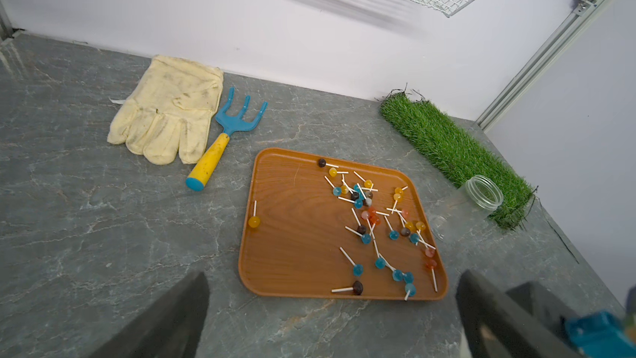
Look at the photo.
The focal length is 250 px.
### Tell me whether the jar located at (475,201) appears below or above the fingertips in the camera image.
above

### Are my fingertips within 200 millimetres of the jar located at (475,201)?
no

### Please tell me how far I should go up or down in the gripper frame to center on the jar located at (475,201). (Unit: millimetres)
down: 163

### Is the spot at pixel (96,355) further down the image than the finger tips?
yes

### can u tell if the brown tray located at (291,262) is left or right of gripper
left

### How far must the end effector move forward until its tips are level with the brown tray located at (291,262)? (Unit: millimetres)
168

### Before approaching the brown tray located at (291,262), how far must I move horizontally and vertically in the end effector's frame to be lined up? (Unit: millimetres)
left: 45 and down: 193

